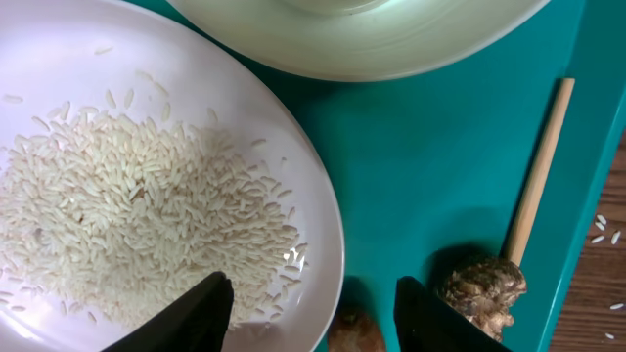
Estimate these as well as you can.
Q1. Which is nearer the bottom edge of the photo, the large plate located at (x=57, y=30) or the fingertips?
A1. the fingertips

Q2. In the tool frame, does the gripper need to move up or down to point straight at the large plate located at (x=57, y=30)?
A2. up

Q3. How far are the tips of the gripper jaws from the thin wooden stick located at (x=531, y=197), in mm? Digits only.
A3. 108

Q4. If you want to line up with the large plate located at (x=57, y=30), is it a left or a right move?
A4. left

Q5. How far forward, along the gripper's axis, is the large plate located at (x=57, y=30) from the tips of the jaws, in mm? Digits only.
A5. 42

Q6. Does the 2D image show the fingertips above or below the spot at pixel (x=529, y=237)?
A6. below

